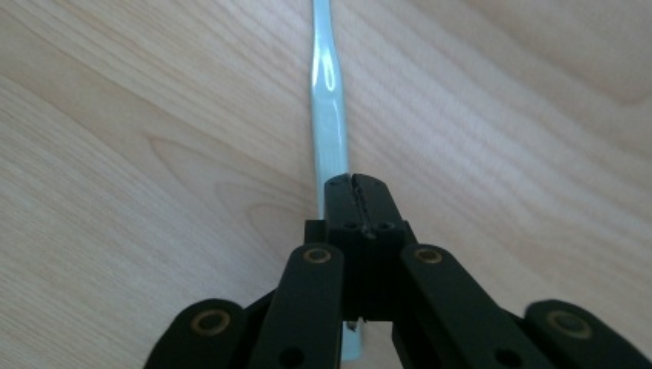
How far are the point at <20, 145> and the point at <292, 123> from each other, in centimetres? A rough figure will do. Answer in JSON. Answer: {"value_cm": 10}
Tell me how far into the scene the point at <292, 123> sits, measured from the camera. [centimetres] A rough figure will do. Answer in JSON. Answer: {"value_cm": 13}
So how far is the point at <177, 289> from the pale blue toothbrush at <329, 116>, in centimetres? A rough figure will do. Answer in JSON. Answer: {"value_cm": 9}
